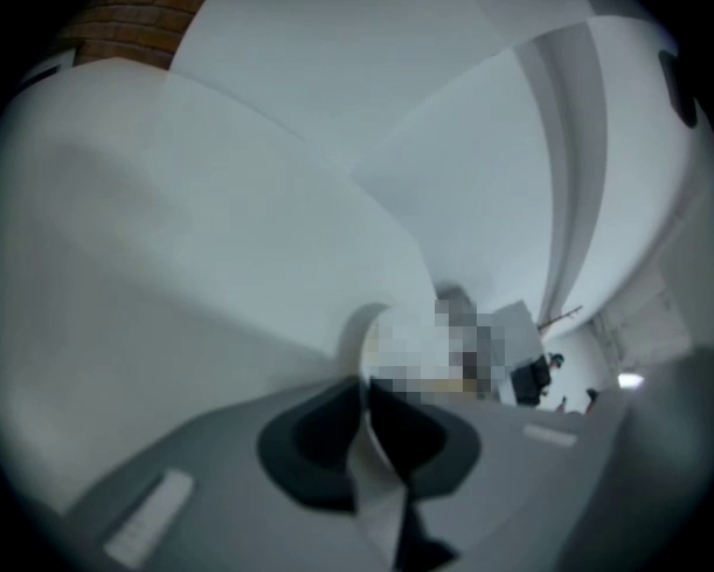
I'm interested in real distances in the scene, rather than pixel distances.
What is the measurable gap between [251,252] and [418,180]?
0.521m

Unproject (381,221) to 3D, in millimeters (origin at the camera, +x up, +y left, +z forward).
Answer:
(114, -43, 300)

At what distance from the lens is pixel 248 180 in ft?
0.414

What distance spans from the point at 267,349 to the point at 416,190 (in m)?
0.566

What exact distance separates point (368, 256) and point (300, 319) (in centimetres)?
12.6

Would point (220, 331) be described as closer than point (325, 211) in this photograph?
Yes

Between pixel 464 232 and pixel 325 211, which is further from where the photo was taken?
pixel 464 232

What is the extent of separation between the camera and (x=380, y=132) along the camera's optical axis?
23.6cm

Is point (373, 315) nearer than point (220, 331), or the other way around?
point (220, 331)

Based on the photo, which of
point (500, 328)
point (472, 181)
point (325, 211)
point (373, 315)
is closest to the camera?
point (373, 315)

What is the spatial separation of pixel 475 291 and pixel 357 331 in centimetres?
113.5

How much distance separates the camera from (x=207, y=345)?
0.066 metres

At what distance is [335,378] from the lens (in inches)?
4.22

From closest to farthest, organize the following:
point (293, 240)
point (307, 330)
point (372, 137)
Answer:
point (307, 330)
point (293, 240)
point (372, 137)

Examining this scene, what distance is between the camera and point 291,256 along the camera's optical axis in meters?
0.127

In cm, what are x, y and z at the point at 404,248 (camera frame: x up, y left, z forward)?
(7.2, -9.1, 32.5)

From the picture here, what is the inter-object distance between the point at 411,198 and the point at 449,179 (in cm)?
13.0

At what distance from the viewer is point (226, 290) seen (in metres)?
0.084

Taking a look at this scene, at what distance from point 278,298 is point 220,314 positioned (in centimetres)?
3.6

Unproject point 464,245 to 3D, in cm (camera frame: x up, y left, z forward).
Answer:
(17.8, -46.0, 67.5)

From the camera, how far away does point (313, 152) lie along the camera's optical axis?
0.245 metres

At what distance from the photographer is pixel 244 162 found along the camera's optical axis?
13.1 cm

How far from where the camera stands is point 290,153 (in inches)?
7.56
